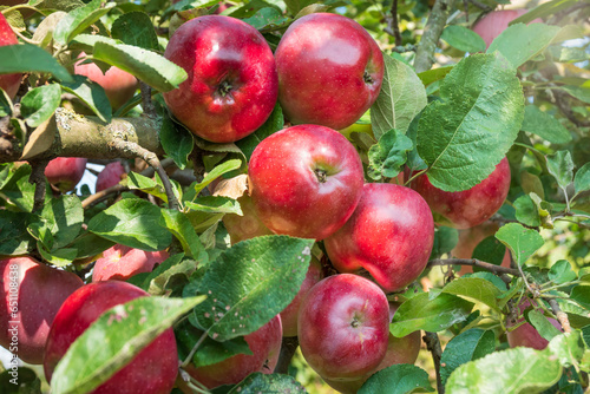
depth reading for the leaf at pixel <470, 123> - 48.8 centimeters
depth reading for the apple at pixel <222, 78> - 47.4 centimeters
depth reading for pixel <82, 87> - 42.4 centimeters
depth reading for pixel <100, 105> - 42.4 centimeters
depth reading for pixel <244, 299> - 40.0 centimeters
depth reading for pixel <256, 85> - 48.1 centimeters
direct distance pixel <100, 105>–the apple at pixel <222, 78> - 8.1 centimeters
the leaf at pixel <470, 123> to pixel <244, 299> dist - 18.5 centimeters
